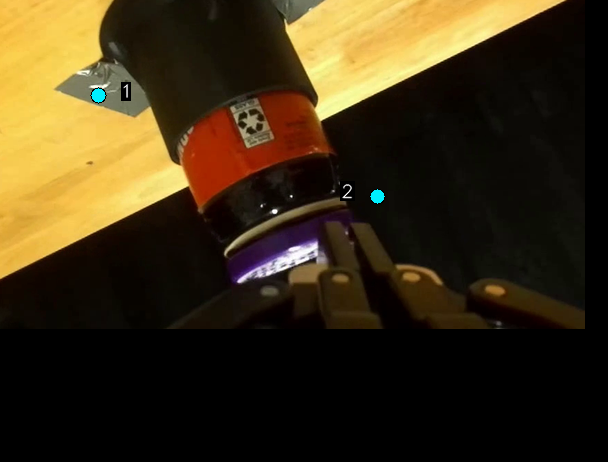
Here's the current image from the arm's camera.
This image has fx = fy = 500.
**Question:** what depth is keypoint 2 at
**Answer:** 81.2 cm.

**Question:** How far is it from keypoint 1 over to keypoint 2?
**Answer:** 57.8 cm.

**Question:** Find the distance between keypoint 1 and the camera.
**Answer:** 29.9 cm.

